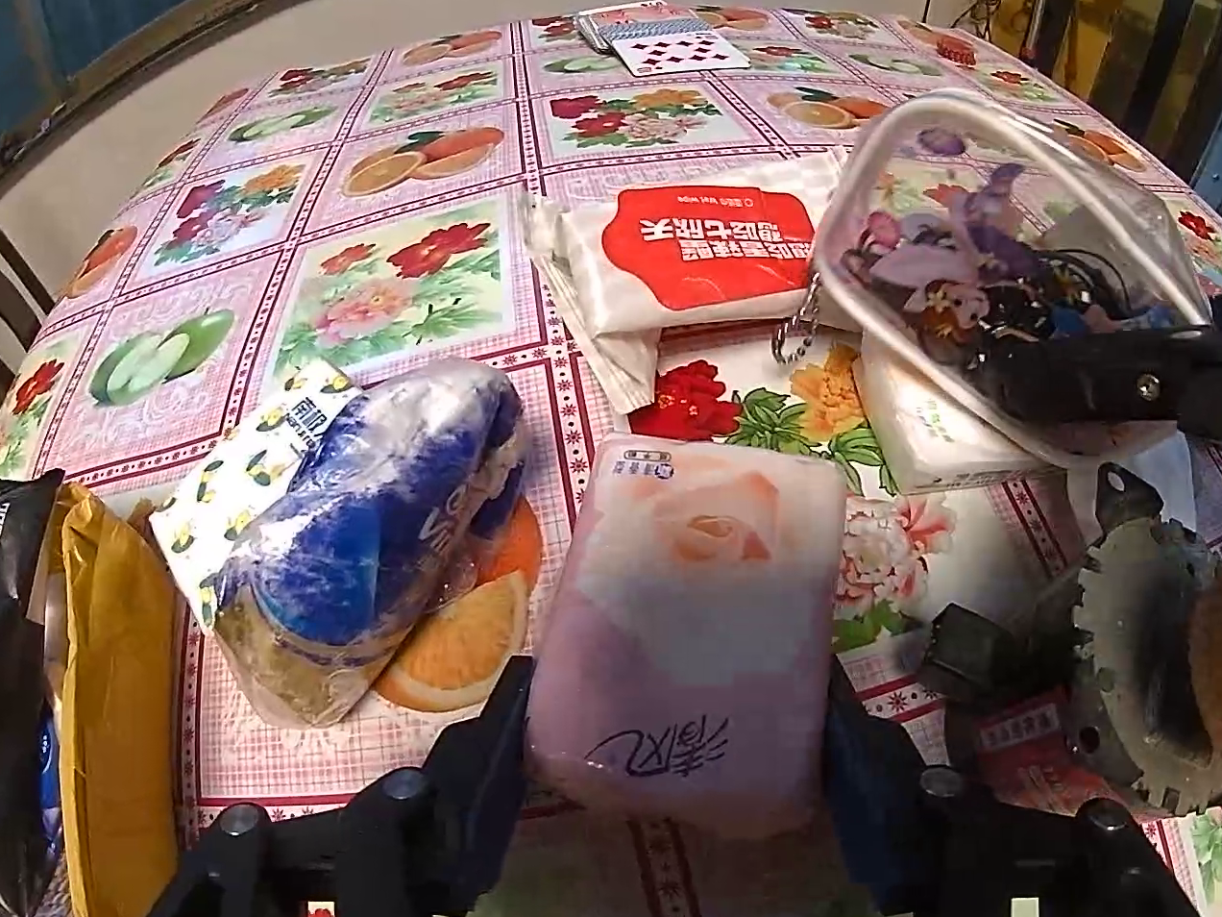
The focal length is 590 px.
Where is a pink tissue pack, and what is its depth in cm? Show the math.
Pixel: (690, 614)
Edges: (541, 623), (831, 650)
Apparent size = √((831 - 541)² + (650 - 623)²) = 291 px
Actual size ≈ 5.5 cm
Depth = focal length · actual size / apparent size = 590 · 5.5 / 291 = 11.2 cm
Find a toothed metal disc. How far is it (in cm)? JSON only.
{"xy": [1132, 635], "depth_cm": 7.6}
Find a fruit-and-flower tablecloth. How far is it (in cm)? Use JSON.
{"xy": [393, 172], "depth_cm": 25.1}
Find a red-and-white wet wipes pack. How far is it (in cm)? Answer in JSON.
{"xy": [700, 260], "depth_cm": 14.6}
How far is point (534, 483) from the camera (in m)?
0.155
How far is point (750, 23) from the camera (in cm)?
40.1
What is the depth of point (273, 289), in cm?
20.3
